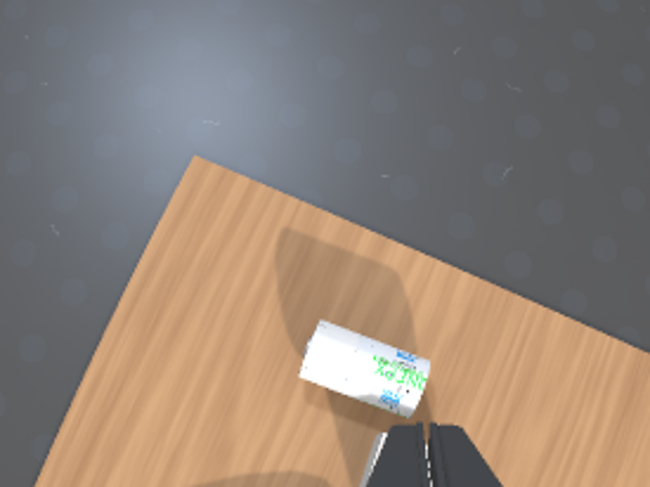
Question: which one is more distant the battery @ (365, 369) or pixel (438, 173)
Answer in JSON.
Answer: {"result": "pixel (438, 173)"}

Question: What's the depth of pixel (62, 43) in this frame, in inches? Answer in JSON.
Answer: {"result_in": 15.0}

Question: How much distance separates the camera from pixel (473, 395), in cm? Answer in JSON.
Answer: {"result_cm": 33.9}

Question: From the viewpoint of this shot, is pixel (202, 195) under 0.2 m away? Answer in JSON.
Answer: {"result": false}

